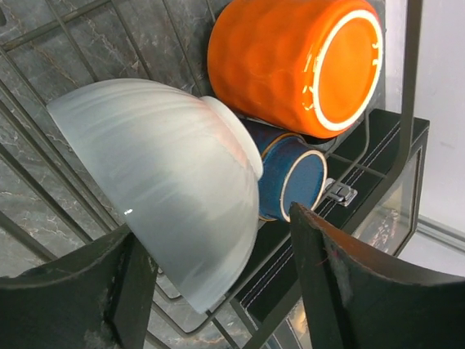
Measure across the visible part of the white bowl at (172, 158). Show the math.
Actual size ≈ 9.0 cm
Edges: (116, 80), (247, 259)
Size in pixels = √((247 - 116)² + (259 - 80)²) = 222 px
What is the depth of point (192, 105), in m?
0.13
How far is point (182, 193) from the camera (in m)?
0.11
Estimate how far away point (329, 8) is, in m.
0.16
